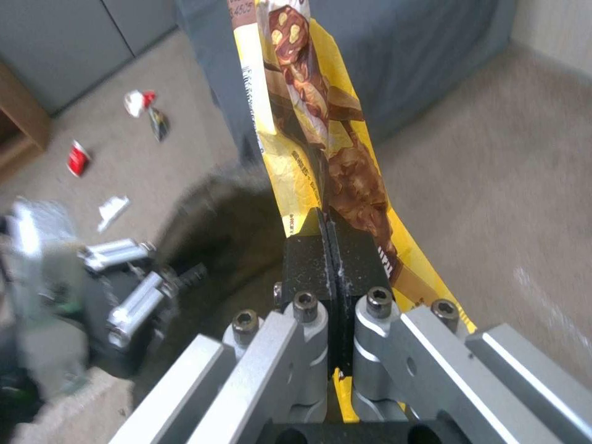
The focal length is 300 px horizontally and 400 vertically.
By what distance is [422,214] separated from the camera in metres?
0.694

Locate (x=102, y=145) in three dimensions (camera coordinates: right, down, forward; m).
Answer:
(-0.881, -0.255, 1.355)

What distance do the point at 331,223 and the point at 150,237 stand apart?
968 mm

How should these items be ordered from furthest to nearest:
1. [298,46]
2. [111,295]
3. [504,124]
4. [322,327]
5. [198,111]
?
[198,111], [504,124], [111,295], [298,46], [322,327]

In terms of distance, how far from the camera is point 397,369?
86 millimetres

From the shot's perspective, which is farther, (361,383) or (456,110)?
(456,110)

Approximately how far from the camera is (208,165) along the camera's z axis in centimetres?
103.9

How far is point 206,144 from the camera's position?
1093 mm

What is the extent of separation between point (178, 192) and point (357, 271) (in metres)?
1.016

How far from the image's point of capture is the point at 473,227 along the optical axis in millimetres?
640

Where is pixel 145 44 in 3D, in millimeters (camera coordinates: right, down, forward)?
(-839, -731, 1654)

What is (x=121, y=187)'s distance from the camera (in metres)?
1.145

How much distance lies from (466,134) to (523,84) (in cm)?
18.2

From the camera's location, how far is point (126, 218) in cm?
104.7

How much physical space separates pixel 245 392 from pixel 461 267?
650 mm

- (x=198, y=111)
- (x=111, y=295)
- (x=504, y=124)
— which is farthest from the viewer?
(x=198, y=111)

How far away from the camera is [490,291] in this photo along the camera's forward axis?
1.881 feet

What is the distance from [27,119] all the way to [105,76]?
0.391m

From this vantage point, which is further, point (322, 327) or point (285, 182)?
point (285, 182)

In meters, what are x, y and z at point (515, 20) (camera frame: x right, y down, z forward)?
(0.578, -0.396, 0.786)

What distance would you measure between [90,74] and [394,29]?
66.13 inches

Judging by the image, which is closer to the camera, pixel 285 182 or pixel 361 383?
pixel 361 383

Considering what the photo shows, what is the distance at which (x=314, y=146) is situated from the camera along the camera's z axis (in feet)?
0.460
